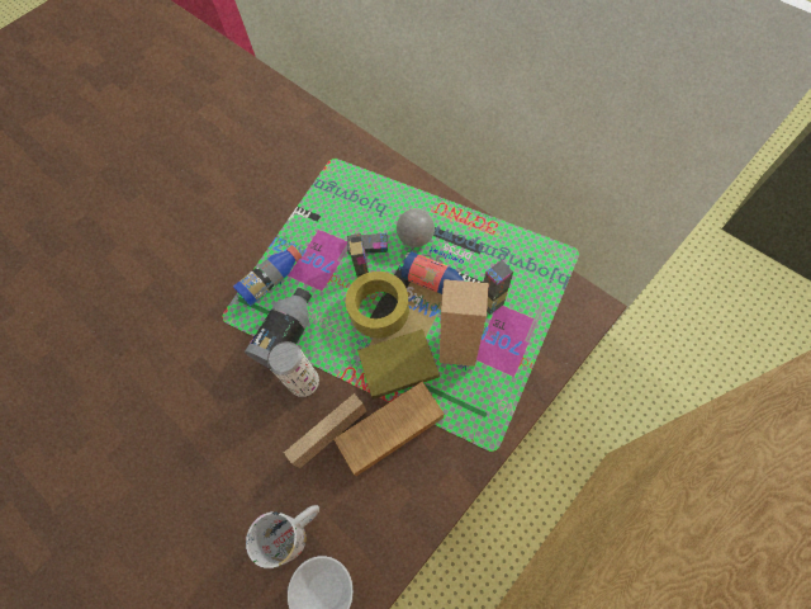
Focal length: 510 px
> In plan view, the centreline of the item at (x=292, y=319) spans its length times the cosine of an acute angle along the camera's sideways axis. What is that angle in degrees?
65
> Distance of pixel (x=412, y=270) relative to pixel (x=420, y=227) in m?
0.081
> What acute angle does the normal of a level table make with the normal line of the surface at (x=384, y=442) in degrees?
1
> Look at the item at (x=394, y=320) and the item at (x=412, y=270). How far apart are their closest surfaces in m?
0.014
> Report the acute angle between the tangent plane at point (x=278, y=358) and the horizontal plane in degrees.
0
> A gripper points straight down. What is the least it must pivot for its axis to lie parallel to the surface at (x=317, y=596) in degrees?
89
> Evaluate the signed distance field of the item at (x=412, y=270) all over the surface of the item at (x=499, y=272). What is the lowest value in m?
0.025
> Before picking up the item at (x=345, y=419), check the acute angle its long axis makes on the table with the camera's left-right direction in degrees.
41
